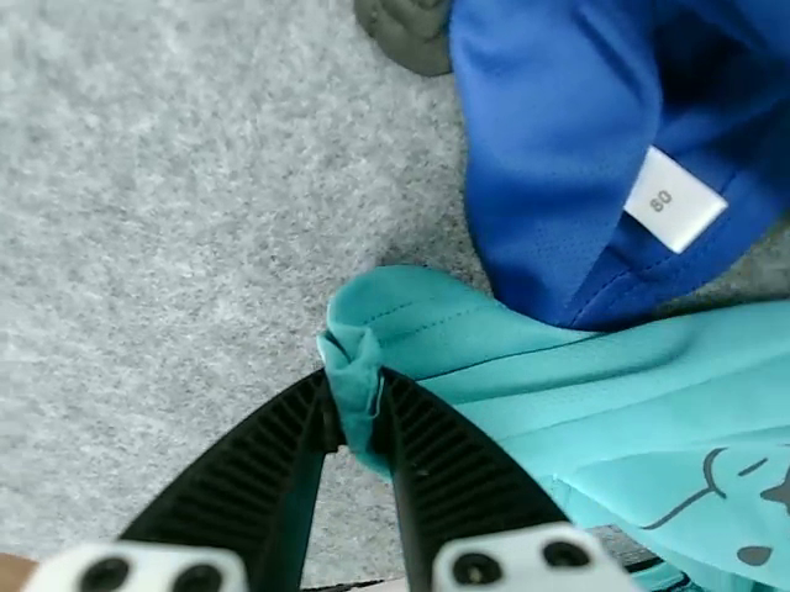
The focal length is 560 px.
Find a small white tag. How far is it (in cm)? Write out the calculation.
Pixel: (674, 196)
Edge pixels: (638, 176), (704, 230)
Apparent size = sqrt((704 - 638)^2 + (230 - 176)^2) = 85 px
Actual size ≈ 1.7 cm
Depth = focal length * actual size / apparent size = 560 * 1.7 / 85 = 11.2 cm
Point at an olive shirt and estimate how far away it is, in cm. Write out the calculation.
Pixel: (407, 32)
Edge pixels: (370, 38), (447, 38)
Apparent size = 447 - 370 = 77 px
Actual size ≈ 1.5 cm
Depth = focal length * actual size / apparent size = 560 * 1.5 / 77 = 10.9 cm
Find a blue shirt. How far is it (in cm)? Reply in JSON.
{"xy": [579, 123], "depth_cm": 11.3}
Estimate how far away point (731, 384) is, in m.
0.150
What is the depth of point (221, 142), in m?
0.128
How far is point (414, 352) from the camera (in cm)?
14.6
